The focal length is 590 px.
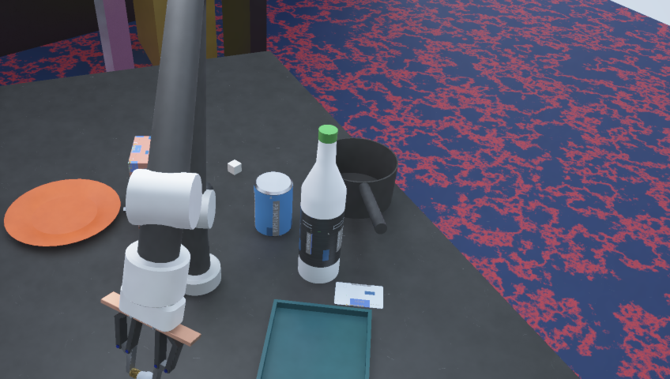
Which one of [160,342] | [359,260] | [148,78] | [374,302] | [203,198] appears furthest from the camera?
[148,78]

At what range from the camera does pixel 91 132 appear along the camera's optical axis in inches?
56.19

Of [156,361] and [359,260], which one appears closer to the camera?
[156,361]

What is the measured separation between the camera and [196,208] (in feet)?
2.215

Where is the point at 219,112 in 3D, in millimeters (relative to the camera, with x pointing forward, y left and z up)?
(1546, 302, 201)

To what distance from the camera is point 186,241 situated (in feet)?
3.194

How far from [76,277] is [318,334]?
0.443 m

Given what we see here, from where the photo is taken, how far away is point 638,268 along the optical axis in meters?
2.442

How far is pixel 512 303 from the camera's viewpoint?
7.318 feet

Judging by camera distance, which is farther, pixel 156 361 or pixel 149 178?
pixel 156 361

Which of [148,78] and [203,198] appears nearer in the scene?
[203,198]

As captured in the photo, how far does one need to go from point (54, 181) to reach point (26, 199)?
8.6cm

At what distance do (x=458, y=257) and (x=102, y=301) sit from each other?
67.6 cm

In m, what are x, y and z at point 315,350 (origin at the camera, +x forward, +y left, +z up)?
(0.948, 0.031, -0.258)

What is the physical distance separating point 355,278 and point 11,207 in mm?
689

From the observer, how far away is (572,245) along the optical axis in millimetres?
2527

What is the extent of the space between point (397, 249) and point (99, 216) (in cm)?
59.1

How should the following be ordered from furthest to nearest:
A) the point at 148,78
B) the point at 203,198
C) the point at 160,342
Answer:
the point at 148,78 → the point at 203,198 → the point at 160,342

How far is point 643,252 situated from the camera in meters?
2.526

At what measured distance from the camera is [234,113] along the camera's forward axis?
5.079 ft

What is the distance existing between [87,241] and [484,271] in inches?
65.12

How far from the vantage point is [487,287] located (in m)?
1.094

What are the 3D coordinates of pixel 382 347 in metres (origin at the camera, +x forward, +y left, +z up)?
(0.965, -0.077, -0.258)
